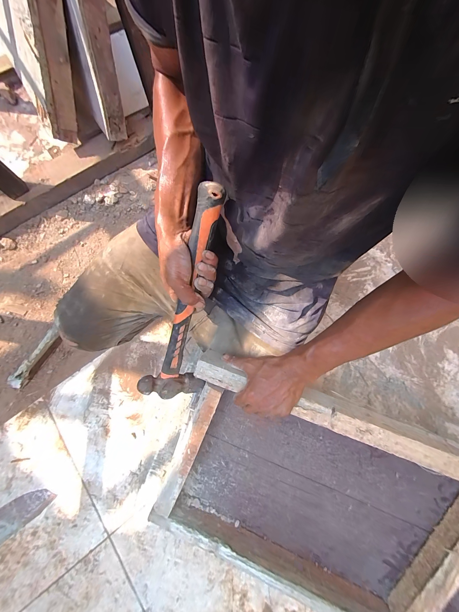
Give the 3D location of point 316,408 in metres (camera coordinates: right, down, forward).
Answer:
(0.151, 0.177, 0.392)

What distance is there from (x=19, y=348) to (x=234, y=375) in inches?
27.39

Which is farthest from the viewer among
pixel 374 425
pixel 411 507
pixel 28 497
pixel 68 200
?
pixel 68 200

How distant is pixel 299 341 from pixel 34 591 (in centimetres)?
80.3

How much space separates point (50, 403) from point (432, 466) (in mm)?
864

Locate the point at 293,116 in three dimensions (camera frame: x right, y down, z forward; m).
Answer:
(0.048, -0.143, 0.170)

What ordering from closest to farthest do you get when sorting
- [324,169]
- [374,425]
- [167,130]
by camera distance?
[324,169]
[167,130]
[374,425]

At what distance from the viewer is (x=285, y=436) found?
465 mm

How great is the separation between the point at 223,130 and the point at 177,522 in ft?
2.24

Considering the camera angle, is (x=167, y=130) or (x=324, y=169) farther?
(x=167, y=130)

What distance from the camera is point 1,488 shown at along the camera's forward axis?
1.850ft

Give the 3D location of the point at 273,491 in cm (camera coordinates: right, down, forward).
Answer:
(9.3, 39.4, 48.0)

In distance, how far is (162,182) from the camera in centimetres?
33.5

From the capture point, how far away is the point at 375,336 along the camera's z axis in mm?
283

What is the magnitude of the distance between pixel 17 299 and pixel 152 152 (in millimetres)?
719

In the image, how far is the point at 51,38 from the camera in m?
0.60

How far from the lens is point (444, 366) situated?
636 millimetres

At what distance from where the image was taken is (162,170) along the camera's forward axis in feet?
1.10

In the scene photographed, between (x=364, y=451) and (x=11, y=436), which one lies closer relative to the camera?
(x=364, y=451)

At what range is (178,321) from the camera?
1.228 ft

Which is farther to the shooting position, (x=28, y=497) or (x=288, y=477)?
(x=28, y=497)

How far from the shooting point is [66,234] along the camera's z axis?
0.81 meters

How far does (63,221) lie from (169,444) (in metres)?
0.84
